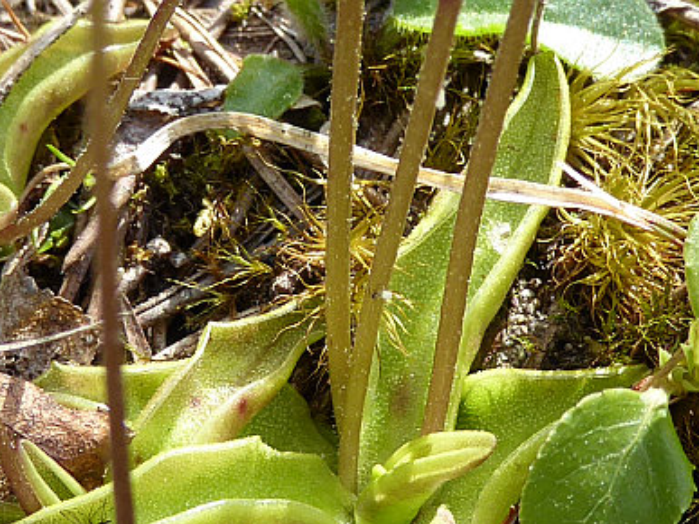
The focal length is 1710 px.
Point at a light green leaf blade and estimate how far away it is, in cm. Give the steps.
Pixel: (486, 282)
Edge pixels: (360, 485), (562, 73)
Apparent size = sqrt((562 - 360)**2 + (485 - 73)**2) = 459 px
Physical size ~ 3.9 cm
Distance from the camera = focal length * physical size / apparent size = 1710 * 3.9 / 459 = 14.5 cm
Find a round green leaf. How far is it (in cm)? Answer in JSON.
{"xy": [605, 488], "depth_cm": 12.8}
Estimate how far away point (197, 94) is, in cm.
16.3
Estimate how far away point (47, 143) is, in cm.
16.3
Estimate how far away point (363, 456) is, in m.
0.14
